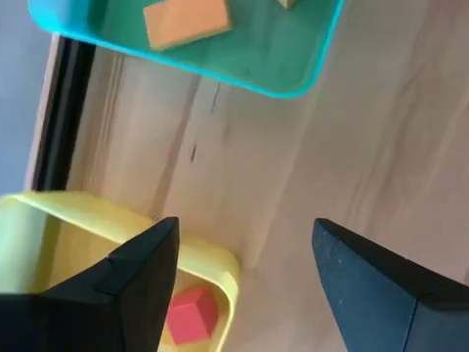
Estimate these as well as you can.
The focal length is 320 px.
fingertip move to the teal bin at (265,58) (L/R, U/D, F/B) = Right by 2.0 centimetres, up by 5.9 centimetres, forward by 14.9 centimetres.
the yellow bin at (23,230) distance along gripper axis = 13.4 centimetres.
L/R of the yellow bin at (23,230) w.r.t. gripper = Left.
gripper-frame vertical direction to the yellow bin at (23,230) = Down.
